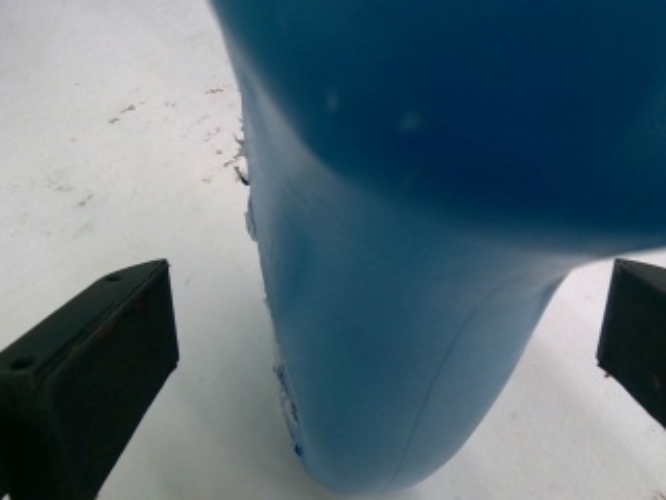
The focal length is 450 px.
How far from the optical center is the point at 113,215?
196mm

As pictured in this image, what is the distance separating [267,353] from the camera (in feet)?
0.540

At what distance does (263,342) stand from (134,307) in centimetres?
9.2

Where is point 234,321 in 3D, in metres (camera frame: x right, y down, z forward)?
(-0.037, 0.027, 0.171)

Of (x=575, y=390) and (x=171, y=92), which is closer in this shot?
(x=575, y=390)

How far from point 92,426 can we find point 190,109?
197 millimetres

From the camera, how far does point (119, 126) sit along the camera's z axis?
22.6 cm

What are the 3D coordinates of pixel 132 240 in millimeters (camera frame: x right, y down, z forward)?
(-83, -4, 189)

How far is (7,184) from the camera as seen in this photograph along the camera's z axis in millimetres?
204

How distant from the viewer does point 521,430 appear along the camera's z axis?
15.2 cm

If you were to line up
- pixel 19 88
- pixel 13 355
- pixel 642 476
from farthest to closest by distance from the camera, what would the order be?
pixel 19 88
pixel 642 476
pixel 13 355

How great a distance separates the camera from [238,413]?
0.153 meters

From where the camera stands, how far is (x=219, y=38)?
0.268 meters

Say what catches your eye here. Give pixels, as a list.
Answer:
- blue bottle (425, 259)

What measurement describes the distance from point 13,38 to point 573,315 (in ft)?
1.073

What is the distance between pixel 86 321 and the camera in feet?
0.230

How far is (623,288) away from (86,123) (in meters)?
0.237

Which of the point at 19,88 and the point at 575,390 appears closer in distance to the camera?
the point at 575,390
